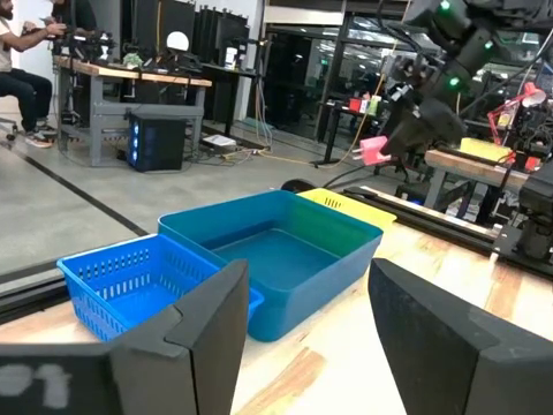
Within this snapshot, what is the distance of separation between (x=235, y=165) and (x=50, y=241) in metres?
2.325

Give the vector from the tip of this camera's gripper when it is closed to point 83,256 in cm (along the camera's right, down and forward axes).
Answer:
(-18.7, 2.5, 23.1)

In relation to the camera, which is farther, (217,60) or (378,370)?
(217,60)

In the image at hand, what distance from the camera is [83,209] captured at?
246.9 cm

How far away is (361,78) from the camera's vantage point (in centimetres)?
461.6

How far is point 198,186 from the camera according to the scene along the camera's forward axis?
10.807ft

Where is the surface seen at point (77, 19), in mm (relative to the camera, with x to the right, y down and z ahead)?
(-1738, -1648, 3263)

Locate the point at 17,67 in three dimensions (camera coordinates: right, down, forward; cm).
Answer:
(-241.0, -130.4, 347.2)

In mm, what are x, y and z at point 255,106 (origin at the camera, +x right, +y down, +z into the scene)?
(-299, -1418, 5277)

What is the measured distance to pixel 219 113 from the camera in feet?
15.338

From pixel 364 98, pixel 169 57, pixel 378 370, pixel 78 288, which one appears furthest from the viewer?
pixel 364 98

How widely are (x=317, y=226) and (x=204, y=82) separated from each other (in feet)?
10.572

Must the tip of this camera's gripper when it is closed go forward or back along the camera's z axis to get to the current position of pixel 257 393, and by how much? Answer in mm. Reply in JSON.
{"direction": "forward", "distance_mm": 196}

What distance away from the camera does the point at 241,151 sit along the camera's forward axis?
463.6 centimetres

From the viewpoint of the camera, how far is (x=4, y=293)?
34.2cm

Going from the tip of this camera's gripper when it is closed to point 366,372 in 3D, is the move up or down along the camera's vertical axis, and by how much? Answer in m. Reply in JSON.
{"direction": "down", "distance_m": 0.136}

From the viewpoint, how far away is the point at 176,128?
3.394 m

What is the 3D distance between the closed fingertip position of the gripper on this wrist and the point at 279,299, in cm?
23.5

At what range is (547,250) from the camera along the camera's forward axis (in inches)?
25.11

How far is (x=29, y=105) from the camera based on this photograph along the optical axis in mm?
3247

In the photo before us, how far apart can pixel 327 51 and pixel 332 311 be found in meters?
4.815

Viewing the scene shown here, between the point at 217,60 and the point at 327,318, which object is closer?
the point at 327,318

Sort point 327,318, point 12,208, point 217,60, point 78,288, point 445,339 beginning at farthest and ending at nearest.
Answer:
point 217,60, point 12,208, point 327,318, point 78,288, point 445,339

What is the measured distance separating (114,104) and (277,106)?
255.1cm

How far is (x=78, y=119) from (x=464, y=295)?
12.008ft

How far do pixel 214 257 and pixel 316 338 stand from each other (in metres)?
0.133

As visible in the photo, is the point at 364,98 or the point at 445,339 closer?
the point at 445,339
